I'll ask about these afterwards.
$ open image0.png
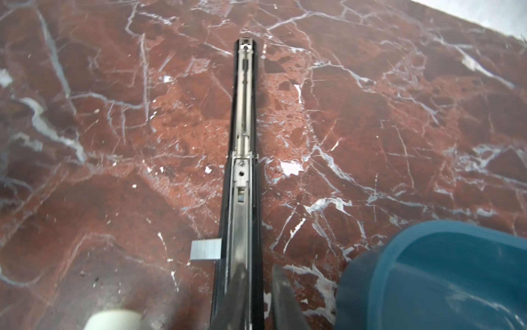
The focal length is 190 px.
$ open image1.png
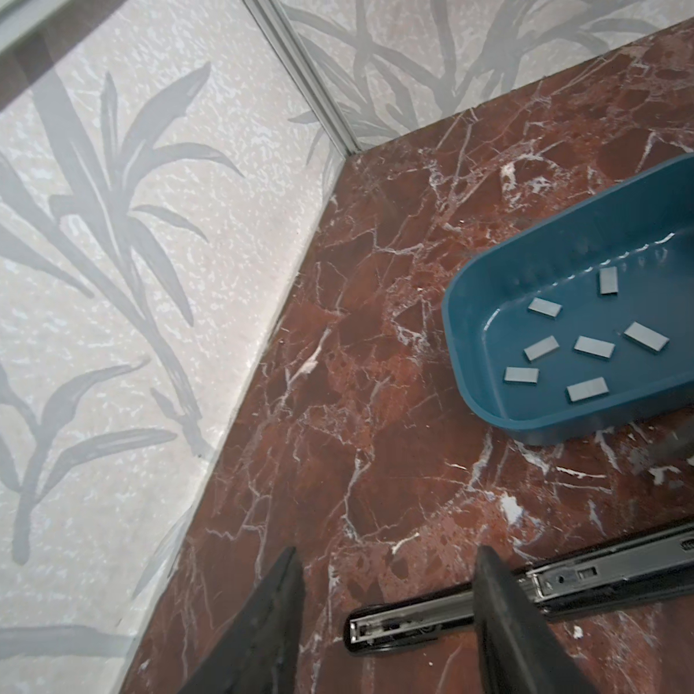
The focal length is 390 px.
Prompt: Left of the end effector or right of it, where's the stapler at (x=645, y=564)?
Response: To grasp the stapler at (x=645, y=564), the jaws have to slide right.

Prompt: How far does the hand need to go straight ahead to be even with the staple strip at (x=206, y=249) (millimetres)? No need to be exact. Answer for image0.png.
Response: In the gripper's forward direction, the gap from the tips to the staple strip at (x=206, y=249) measures 37 millimeters.

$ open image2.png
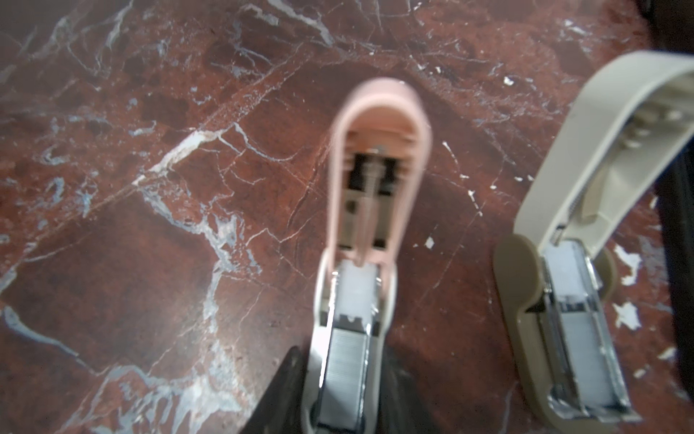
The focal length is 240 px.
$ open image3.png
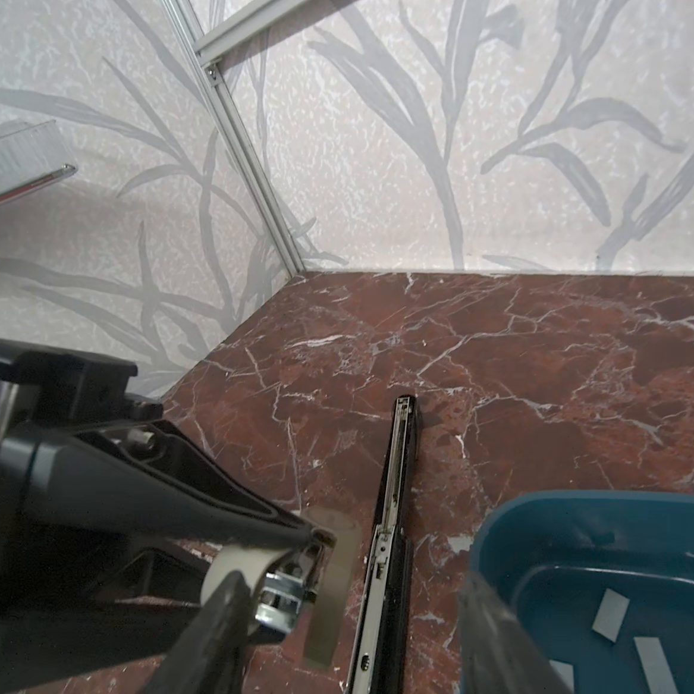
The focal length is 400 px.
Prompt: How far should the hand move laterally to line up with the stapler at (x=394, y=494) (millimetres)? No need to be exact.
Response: The off-center distance of the stapler at (x=394, y=494) from the gripper centerline is 43 millimeters to the right.

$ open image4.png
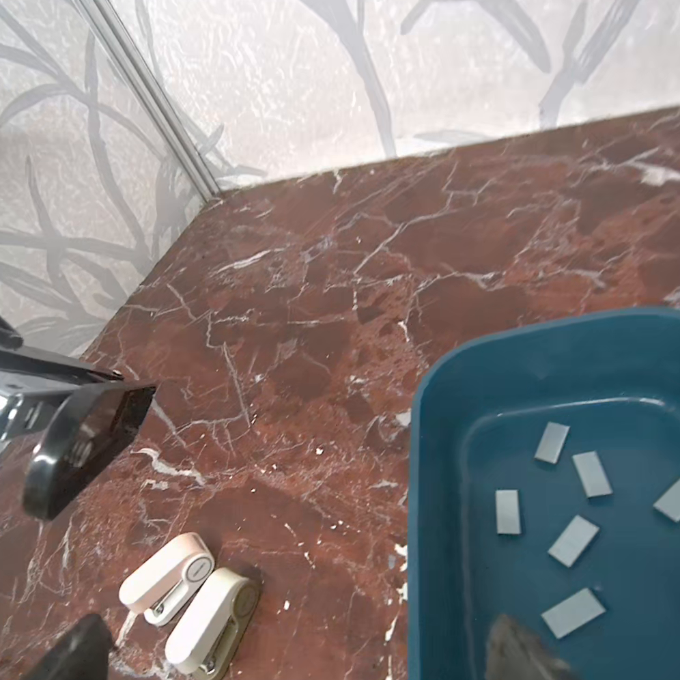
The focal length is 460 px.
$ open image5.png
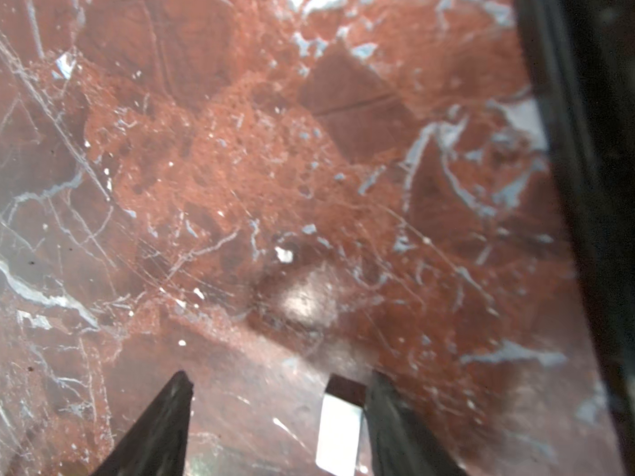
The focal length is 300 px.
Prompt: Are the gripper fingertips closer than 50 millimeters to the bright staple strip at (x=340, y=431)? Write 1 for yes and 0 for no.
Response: 1

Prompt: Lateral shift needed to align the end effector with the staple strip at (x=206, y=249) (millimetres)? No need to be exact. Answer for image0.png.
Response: The left/right gap between the gripper fingers and the staple strip at (x=206, y=249) measures 36 millimeters to the left.

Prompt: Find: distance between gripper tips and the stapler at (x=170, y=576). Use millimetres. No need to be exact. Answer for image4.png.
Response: The stapler at (x=170, y=576) lies roughly 279 millimeters from the fingertips.

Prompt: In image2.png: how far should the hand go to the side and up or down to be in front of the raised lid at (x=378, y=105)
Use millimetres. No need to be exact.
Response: The alignment correction needed for the raised lid at (x=378, y=105) in the end effector's frame is 10 millimeters to the right and 84 millimeters up.

